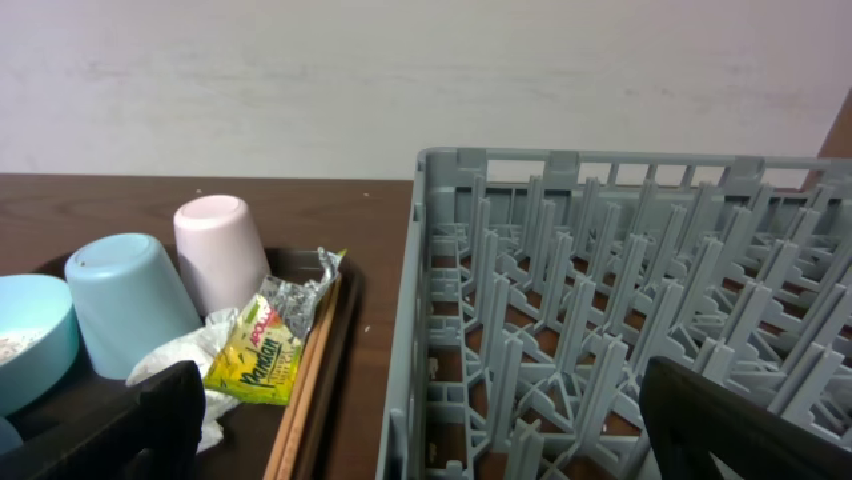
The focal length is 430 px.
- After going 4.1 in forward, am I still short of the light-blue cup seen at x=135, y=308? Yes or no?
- yes
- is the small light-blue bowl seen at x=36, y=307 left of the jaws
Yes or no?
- yes
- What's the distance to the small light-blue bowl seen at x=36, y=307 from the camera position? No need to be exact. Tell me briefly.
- The small light-blue bowl seen at x=36, y=307 sits about 13 in away.
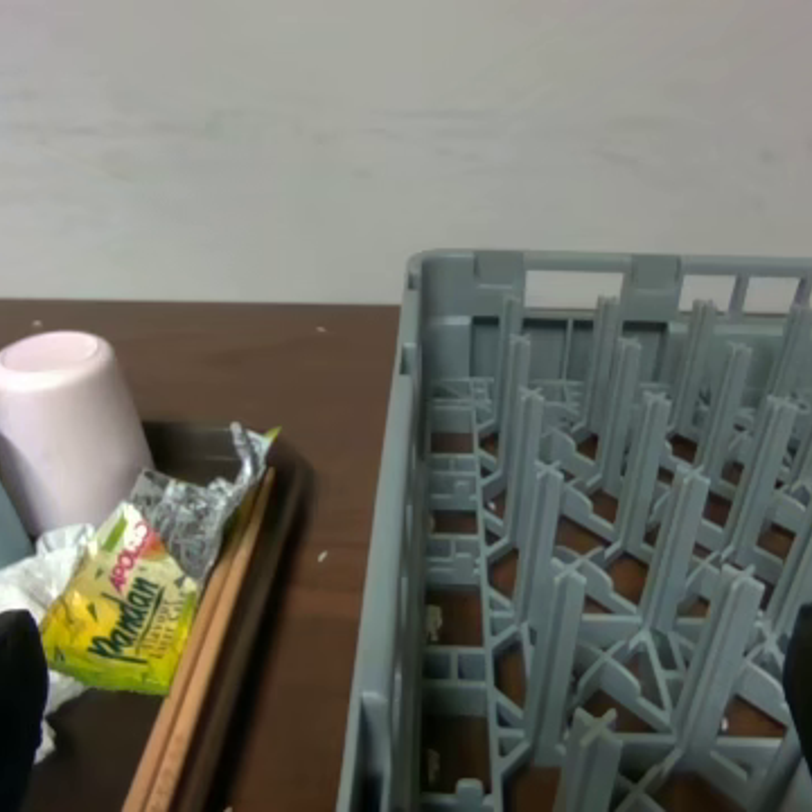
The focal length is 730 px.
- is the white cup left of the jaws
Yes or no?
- yes
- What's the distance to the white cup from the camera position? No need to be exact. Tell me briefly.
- The white cup sits about 13 in away.
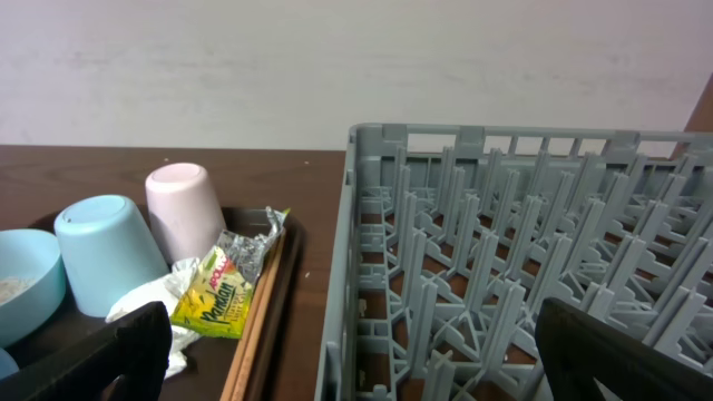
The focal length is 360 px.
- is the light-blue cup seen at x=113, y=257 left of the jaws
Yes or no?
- yes
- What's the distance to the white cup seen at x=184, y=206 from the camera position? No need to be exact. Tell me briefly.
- The white cup seen at x=184, y=206 sits about 13 in away.
